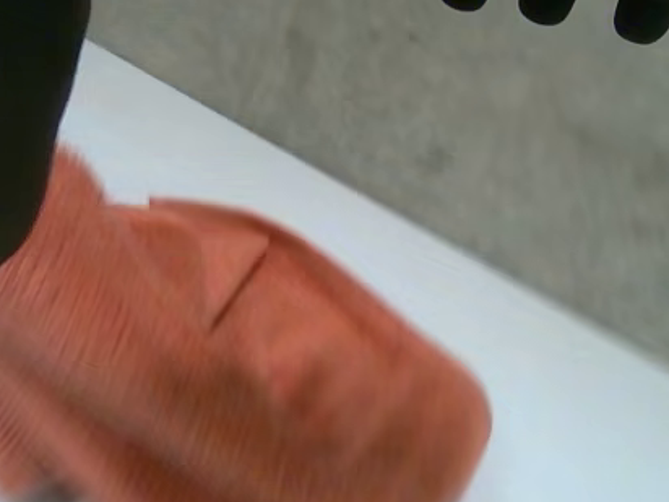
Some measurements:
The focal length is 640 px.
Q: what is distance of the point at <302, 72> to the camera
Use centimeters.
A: It's about 67.1 centimeters away.
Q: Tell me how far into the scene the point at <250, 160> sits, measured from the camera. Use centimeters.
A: Depth: 63.2 centimeters.
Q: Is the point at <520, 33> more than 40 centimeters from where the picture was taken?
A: yes
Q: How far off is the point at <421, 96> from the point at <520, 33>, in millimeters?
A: Approximately 111 millimeters.
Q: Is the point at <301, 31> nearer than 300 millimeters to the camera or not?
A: no
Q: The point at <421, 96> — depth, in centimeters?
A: It's roughly 63.0 centimeters from the lens.
